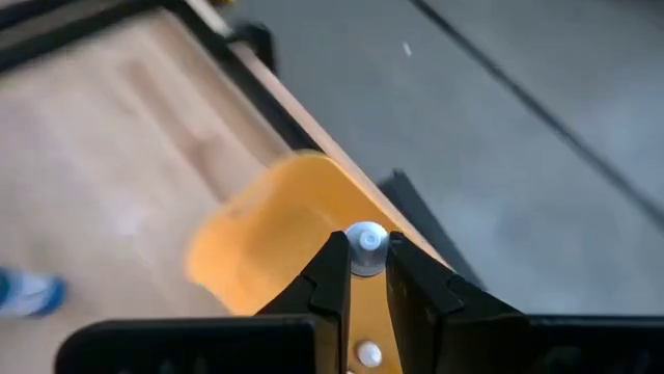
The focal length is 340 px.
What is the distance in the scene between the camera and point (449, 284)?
70 mm

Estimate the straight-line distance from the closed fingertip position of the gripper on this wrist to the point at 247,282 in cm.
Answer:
23.6

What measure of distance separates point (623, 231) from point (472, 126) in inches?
29.18

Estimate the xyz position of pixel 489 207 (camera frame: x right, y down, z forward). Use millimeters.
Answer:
(598, 77, 1321)

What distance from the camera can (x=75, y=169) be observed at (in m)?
0.337

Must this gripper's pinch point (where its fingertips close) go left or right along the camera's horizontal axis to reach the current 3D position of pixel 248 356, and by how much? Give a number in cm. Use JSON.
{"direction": "left", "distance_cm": 2.0}

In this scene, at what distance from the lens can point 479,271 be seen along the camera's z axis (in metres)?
1.224

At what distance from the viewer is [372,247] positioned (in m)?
0.101

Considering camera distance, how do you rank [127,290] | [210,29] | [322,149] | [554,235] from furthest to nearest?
[554,235] → [210,29] → [322,149] → [127,290]

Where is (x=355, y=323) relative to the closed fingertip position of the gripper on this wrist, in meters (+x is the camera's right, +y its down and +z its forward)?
(0.006, 0.108, 0.204)

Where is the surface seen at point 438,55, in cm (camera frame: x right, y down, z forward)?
(47.0, -61.6, 156.2)

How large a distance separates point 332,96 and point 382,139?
28.2cm

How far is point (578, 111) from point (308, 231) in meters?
1.730

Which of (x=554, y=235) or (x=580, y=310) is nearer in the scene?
(x=580, y=310)

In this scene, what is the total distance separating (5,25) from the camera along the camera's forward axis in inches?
14.83

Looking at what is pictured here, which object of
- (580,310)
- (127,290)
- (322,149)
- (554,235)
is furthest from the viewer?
(554,235)

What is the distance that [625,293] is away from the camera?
126.5cm

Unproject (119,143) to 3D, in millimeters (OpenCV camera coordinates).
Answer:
(-230, -46, 353)

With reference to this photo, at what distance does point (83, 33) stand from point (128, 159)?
0.584ft

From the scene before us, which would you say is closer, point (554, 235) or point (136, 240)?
point (136, 240)

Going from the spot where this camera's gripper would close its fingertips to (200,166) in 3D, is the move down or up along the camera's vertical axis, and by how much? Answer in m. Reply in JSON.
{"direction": "up", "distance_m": 0.041}

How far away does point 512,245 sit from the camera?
1277 millimetres

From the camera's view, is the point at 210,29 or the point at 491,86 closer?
the point at 210,29

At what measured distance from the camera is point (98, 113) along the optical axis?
0.362 meters

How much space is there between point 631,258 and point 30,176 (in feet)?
5.906

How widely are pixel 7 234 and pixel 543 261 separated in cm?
147.3

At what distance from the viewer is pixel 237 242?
27.5 cm
